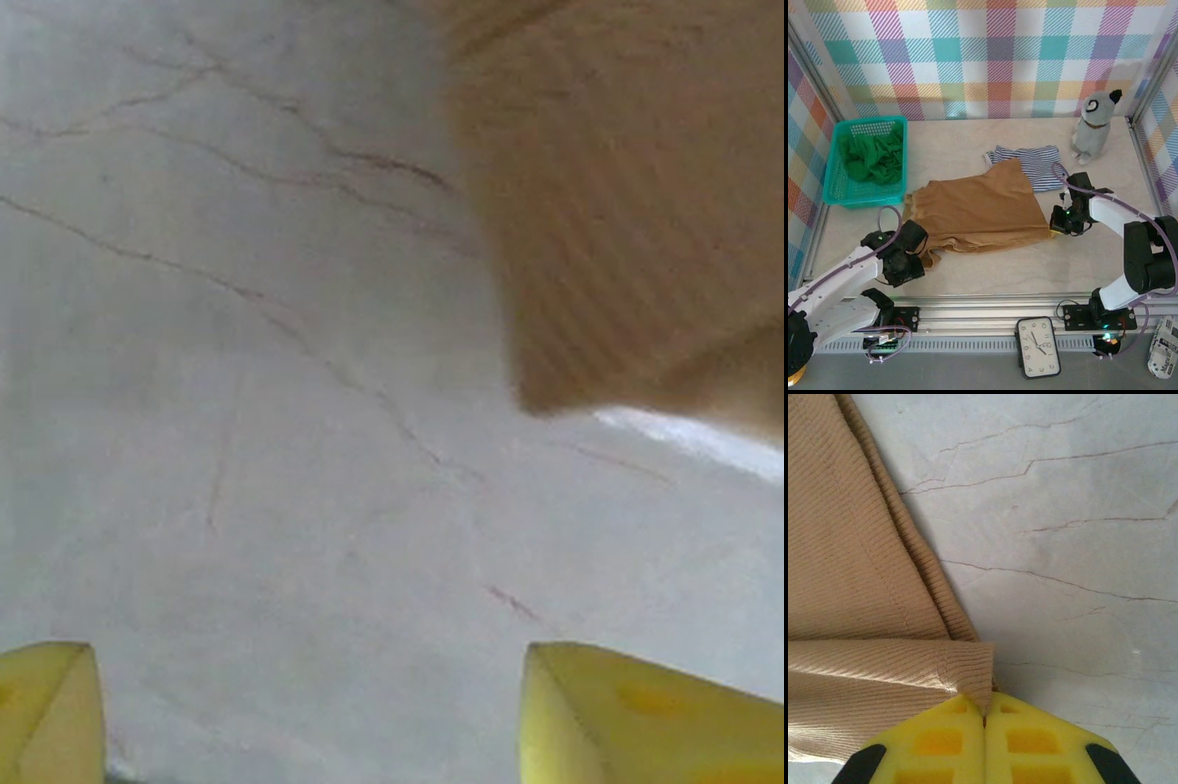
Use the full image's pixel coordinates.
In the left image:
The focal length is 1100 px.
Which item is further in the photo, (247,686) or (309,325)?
(247,686)

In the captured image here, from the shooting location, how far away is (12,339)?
4.27 inches

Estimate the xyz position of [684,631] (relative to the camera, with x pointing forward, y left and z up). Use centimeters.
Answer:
(13.5, -3.4, -2.8)

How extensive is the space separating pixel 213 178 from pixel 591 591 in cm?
6.5

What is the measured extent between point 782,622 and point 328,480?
5.8 centimetres

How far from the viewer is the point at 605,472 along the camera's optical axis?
123 mm

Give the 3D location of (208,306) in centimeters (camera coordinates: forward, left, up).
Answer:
(10.9, 1.8, 0.9)

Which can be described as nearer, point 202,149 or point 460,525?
point 202,149

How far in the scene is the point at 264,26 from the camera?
0.096 metres

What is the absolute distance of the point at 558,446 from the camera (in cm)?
12.1

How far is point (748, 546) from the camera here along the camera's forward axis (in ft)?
0.427

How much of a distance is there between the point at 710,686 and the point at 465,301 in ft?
0.143

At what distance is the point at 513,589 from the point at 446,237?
44 millimetres

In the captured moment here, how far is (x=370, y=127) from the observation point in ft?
0.333

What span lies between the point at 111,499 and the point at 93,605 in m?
0.015

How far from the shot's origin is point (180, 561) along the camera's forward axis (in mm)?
123

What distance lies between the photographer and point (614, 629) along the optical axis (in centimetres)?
13.4

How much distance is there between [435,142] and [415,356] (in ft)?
0.075

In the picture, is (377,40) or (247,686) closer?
(377,40)

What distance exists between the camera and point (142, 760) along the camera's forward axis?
0.450 feet

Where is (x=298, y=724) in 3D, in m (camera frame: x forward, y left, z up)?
(0.137, 0.012, -0.040)
